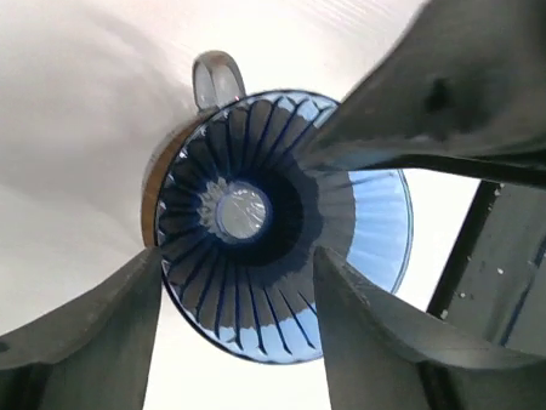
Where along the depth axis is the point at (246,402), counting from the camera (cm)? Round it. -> It's about 33 centimeters away.
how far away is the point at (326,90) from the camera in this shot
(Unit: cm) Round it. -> The depth is 33 centimeters.
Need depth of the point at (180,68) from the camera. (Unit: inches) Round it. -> Roughly 12 inches from the viewpoint.
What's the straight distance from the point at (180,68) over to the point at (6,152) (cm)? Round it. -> I get 12 centimeters.
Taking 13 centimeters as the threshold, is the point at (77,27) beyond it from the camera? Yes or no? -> Yes.
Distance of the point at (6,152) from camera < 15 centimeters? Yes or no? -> No.
